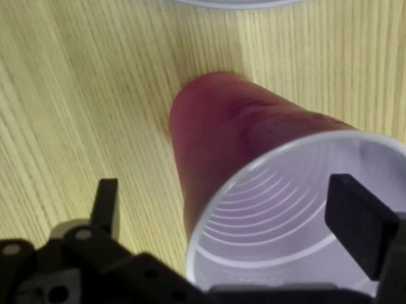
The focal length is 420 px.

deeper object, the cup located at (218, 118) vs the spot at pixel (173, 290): cup located at (218, 118)
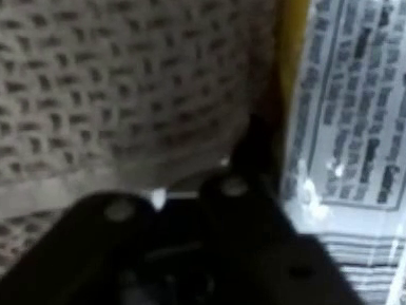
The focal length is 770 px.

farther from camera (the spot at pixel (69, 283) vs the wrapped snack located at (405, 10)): wrapped snack located at (405, 10)
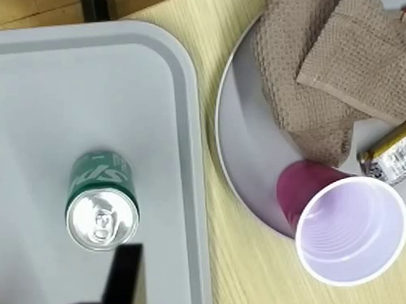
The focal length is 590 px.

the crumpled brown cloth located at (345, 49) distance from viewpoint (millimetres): 482
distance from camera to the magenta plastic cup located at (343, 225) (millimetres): 538
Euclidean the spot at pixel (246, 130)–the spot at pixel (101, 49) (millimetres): 150
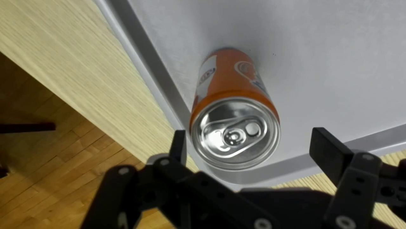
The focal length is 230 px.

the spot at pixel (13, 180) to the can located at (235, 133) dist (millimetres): 1714
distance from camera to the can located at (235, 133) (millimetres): 138
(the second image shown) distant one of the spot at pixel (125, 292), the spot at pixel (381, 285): spot at pixel (381, 285)
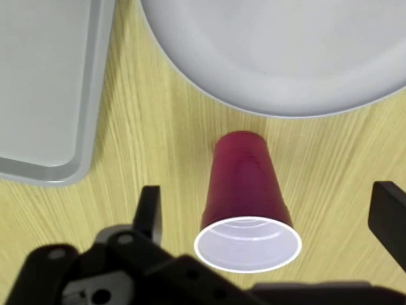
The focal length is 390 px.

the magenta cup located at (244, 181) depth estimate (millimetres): 346
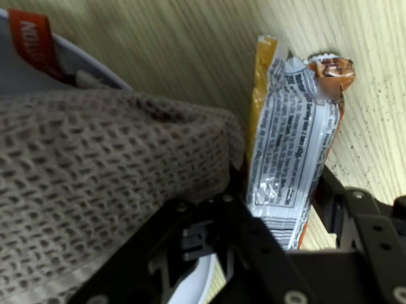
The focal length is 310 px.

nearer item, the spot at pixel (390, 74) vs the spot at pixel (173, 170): spot at pixel (173, 170)
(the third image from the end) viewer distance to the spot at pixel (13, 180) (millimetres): 1359
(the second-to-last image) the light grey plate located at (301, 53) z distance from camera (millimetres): 331
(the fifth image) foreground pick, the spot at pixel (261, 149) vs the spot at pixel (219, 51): spot at pixel (219, 51)
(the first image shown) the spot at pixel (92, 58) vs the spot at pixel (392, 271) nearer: spot at pixel (392, 271)
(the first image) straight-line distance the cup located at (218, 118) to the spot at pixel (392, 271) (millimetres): 98
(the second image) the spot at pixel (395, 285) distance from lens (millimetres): 158
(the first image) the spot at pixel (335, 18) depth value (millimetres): 248
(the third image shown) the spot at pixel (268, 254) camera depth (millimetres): 595
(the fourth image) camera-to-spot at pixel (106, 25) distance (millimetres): 213
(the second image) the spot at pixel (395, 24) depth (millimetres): 127
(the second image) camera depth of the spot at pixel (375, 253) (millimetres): 154
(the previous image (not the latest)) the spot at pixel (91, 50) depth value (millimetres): 325
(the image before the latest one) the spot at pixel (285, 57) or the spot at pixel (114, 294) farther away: spot at pixel (285, 57)
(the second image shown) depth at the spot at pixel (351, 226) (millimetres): 150
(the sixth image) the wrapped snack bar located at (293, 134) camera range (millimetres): 129
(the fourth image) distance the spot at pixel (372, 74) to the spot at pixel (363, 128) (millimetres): 62
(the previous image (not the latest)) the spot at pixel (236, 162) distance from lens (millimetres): 368
